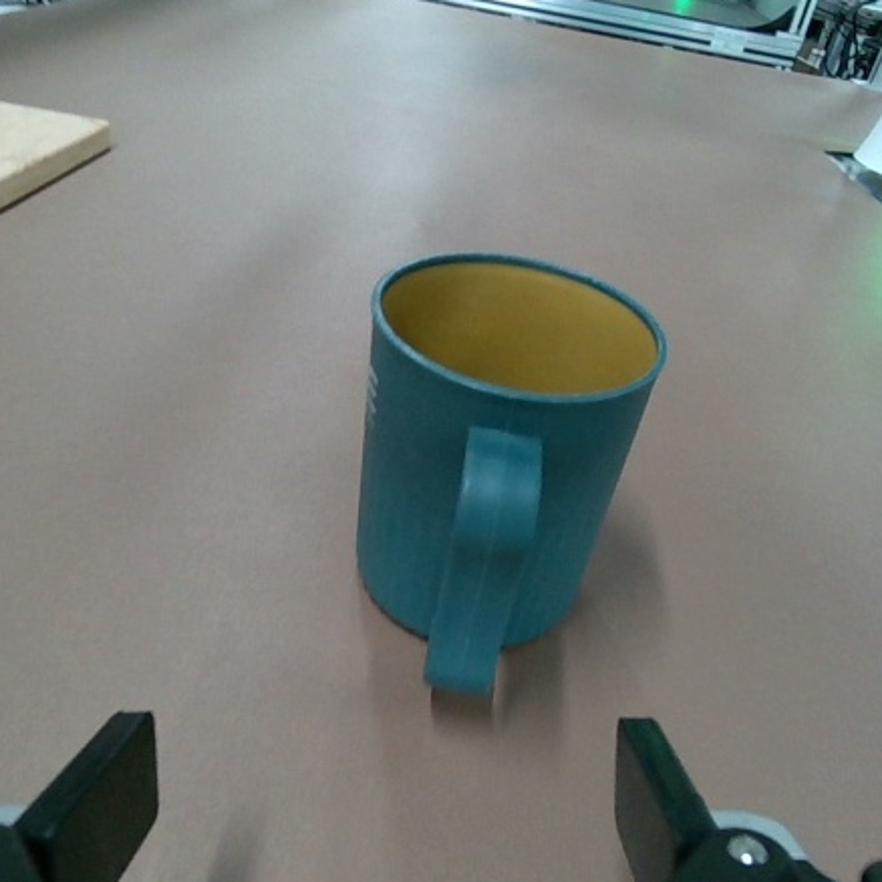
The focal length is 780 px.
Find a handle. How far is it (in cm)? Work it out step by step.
Pixel: (498, 508)
Opposite edges: (449, 555), (522, 570)
Span in pixels = sqrt((522 - 449)**2 + (570 - 555)**2) = 75 px
True span ~ 1.7 cm
Distance = focal length * true span / span in pixels = 780 * 1.7 / 75 = 17.7 cm
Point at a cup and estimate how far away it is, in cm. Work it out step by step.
Pixel: (516, 367)
Opposite edges: (406, 627), (543, 262)
Span in pixels = sqrt((543 - 406)**2 + (627 - 262)**2) = 390 px
True span ~ 12.0 cm
Distance = focal length * true span / span in pixels = 780 * 12.0 / 390 = 24.0 cm
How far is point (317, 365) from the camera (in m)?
0.353
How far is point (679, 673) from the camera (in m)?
0.239
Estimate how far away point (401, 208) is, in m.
0.533
